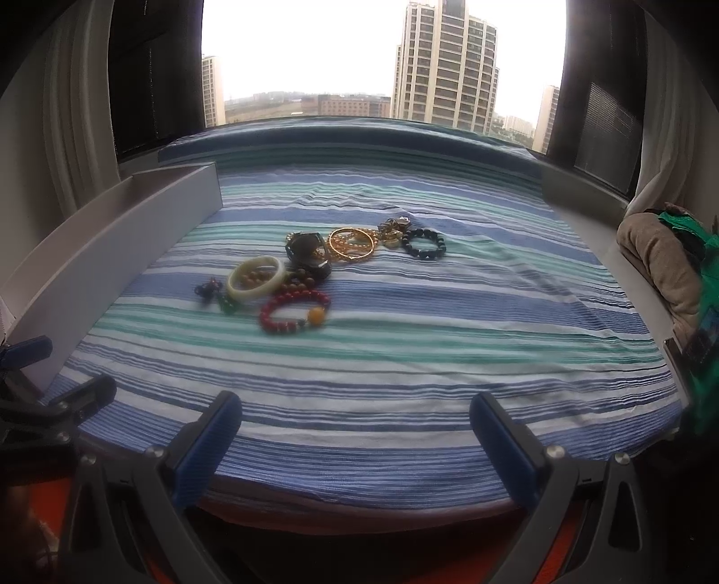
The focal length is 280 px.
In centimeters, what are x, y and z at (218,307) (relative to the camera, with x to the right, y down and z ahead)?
(-16.4, 0.8, 29.6)

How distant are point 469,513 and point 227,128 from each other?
103.3 centimetres

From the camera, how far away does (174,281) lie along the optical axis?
324 mm

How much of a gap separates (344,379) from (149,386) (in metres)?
0.193

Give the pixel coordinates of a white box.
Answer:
[113,250]

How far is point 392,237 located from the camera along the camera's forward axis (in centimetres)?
43.5

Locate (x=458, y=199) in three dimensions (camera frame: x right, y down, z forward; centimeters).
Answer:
(23.5, -23.6, 58.8)

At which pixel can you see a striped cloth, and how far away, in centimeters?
[405,359], 25.9 centimeters

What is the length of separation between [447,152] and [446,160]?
2.6 cm

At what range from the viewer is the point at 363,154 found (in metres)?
0.681

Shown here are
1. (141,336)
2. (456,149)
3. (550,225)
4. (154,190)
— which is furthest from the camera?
(456,149)

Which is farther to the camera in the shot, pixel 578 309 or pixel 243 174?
pixel 243 174

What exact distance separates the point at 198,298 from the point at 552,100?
125.0cm

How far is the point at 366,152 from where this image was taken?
0.679 meters

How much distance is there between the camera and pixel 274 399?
21.4cm

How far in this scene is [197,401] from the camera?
7.88 inches

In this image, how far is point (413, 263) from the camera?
1.297 feet

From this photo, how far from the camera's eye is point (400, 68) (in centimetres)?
69.3

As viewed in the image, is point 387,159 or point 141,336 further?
point 387,159
